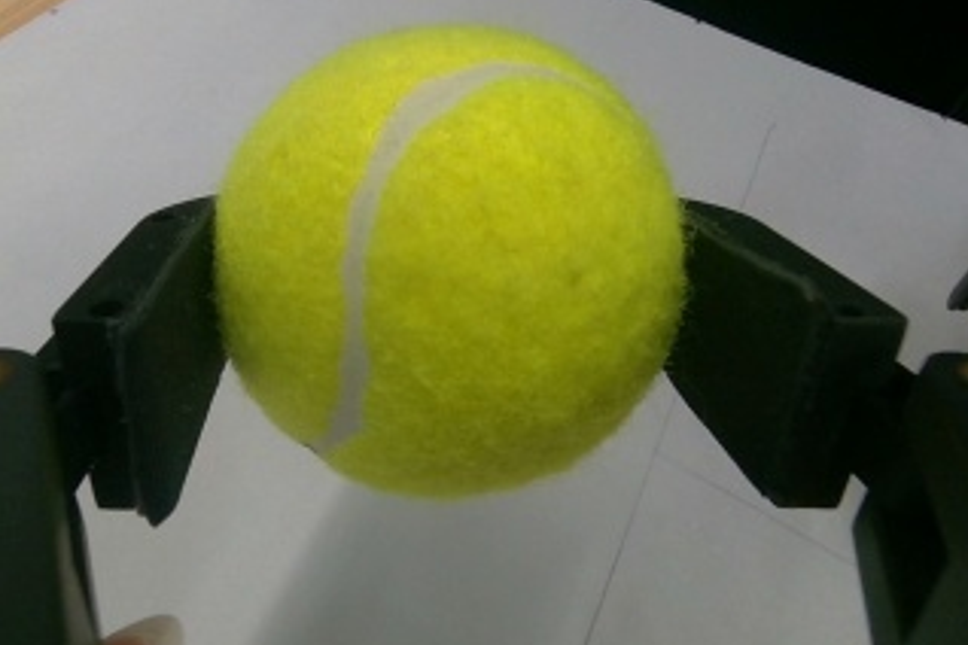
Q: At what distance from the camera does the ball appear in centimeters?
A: 7.6 centimetres
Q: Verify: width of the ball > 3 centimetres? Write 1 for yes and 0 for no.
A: 1
